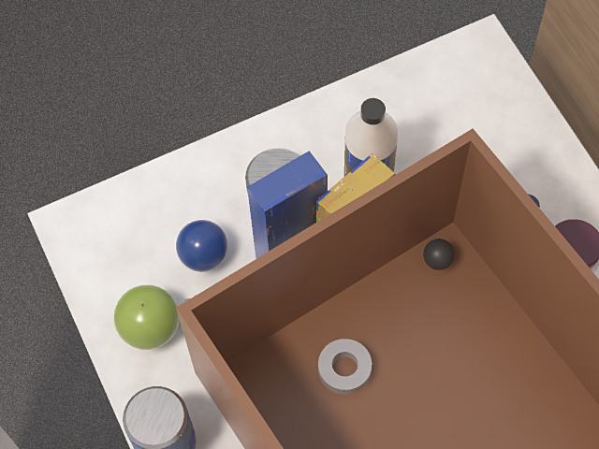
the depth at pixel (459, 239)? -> 1.62m
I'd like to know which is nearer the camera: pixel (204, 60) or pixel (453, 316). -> Pixel (453, 316)
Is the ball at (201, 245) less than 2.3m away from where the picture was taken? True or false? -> True
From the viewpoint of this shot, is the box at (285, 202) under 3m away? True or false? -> True
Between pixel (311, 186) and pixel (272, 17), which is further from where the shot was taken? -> Pixel (272, 17)
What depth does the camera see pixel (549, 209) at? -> 1.64m
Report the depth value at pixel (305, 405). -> 1.53m
